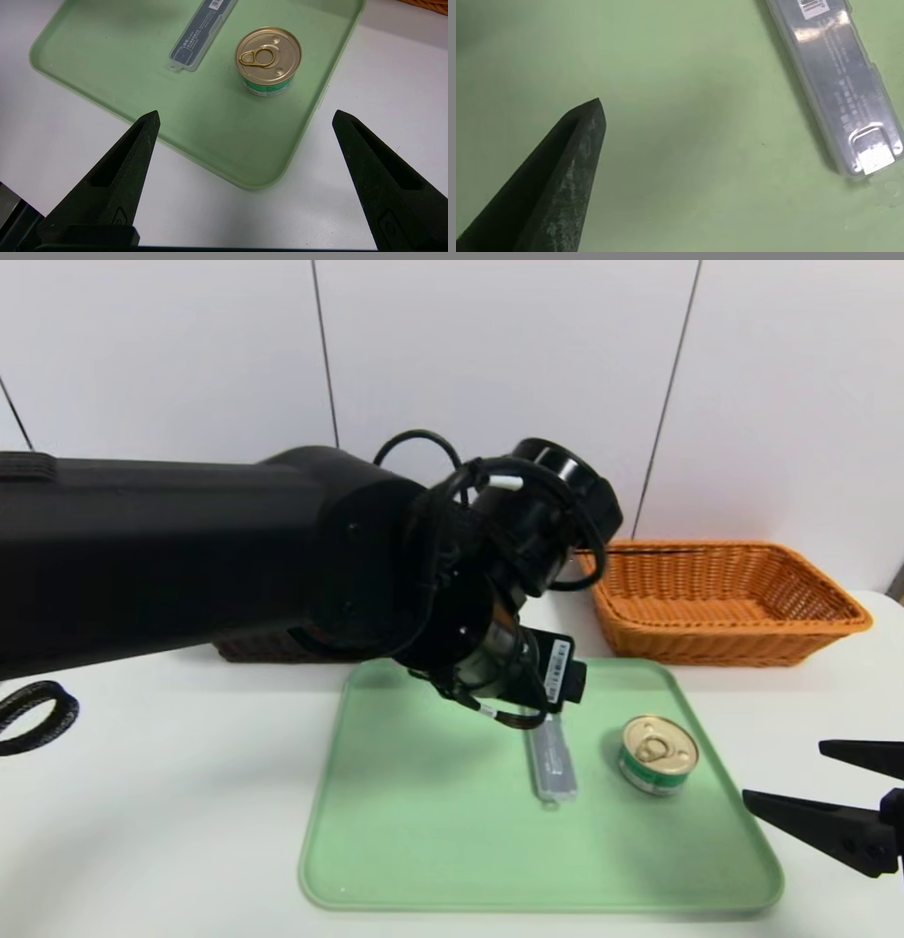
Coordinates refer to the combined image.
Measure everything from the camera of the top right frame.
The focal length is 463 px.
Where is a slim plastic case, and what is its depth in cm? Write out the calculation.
Position in the image: (829, 51)
Edge pixels: (793, 67), (860, 39)
Span in pixels = sqrt((860 - 793)^2 + (67 - 39)^2) = 73 px
True span: about 3.5 cm
Distance = focal length * true span / span in pixels = 463 * 3.5 / 73 = 22.2 cm
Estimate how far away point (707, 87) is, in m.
0.237
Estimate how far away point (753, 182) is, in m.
0.238
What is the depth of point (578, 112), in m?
0.113
